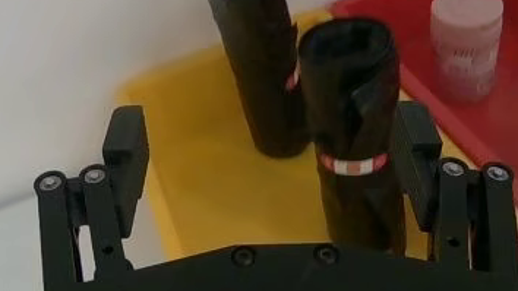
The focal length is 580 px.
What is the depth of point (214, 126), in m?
0.48
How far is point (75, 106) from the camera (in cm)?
41.6
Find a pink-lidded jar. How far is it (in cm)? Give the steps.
Location: (464, 12)
Endpoints: (432, 43), (498, 43)
Size in pixels = 498 - 432 = 66 px
Physical size ≈ 4.6 cm
Depth = focal length * physical size / size in pixels = 580 * 4.6 / 66 = 40.4 cm
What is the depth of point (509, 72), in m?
0.47
